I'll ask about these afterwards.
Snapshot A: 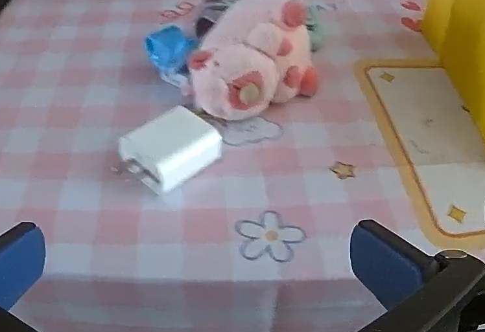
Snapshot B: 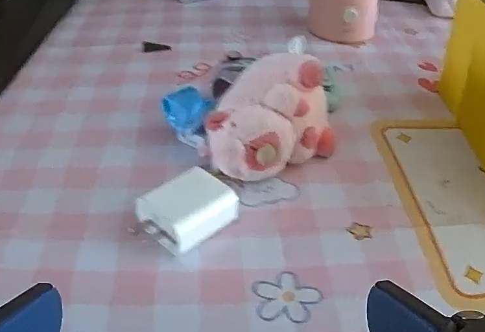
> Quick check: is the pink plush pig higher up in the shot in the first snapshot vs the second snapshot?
yes
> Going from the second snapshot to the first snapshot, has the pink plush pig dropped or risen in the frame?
risen
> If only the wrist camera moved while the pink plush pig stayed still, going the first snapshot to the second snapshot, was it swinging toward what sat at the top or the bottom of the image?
the top
